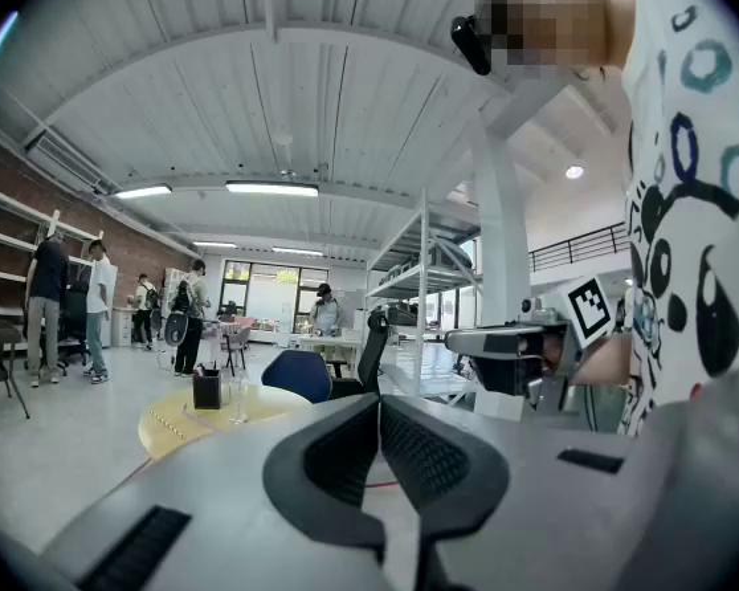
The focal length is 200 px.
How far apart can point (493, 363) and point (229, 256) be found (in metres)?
6.349

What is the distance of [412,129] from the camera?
1.652 meters

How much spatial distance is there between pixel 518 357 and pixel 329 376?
1.252m

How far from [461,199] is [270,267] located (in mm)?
4708

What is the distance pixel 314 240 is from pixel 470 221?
375.7 centimetres

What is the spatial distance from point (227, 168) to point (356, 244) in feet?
10.001

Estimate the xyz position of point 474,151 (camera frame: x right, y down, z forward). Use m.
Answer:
(0.900, -1.251, 1.384)

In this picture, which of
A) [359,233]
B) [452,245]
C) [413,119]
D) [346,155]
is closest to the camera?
[452,245]

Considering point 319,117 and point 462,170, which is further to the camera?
point 462,170

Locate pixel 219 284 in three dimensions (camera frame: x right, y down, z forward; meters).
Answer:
(-4.356, -0.326, 5.061)

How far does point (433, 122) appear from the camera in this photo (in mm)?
1530

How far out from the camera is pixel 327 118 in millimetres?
1576

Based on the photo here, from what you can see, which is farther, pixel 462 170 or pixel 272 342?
pixel 272 342

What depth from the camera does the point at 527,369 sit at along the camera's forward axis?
0.646ft

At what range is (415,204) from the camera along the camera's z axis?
2877 mm

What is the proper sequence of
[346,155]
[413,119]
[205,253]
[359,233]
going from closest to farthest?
1. [413,119]
2. [346,155]
3. [359,233]
4. [205,253]

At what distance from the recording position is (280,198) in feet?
10.134

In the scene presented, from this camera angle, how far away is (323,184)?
2613 millimetres

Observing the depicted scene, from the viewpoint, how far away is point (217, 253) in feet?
16.366

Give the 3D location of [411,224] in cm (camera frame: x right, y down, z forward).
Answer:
(34.3, -59.0, 158.3)

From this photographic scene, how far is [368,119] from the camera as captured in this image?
159.1 cm

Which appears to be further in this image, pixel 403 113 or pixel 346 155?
pixel 346 155

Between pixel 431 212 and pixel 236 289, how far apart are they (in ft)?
18.244
